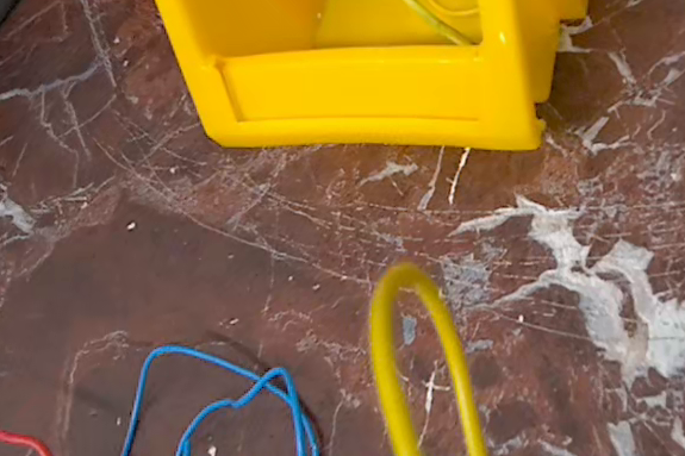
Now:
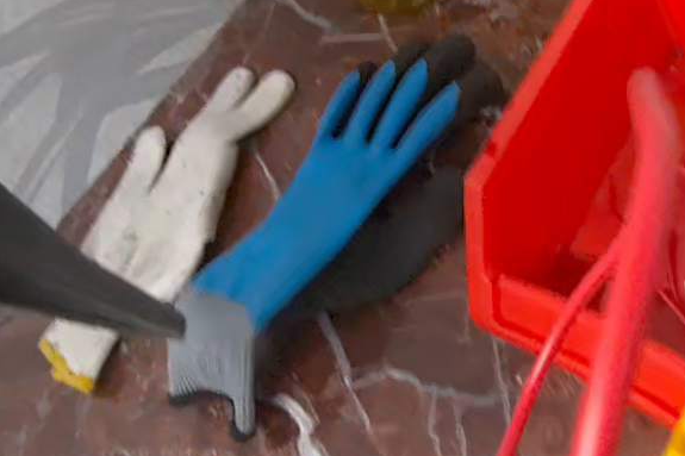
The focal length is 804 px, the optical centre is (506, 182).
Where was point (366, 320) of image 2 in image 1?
out of view
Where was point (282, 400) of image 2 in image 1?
out of view
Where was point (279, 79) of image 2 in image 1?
out of view
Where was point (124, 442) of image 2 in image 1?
out of view
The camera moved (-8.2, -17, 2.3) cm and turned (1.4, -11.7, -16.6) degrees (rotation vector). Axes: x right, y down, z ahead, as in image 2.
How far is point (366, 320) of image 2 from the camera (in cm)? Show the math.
In image 1: out of view, so can't triangulate
Estimated depth ≈ 41.8 cm
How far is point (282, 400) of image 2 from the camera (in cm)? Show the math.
In image 1: out of view, so can't triangulate
Estimated depth ≈ 41.7 cm
